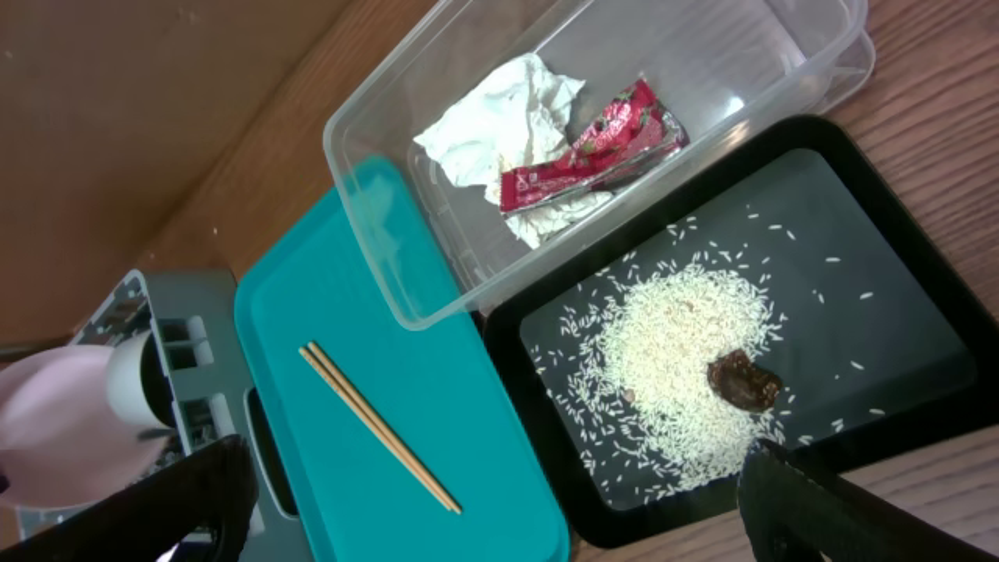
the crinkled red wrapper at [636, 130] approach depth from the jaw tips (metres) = 0.29
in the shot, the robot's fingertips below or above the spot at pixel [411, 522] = above
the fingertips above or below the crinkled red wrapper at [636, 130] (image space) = below
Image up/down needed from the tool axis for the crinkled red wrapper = up
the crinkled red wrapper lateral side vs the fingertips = right
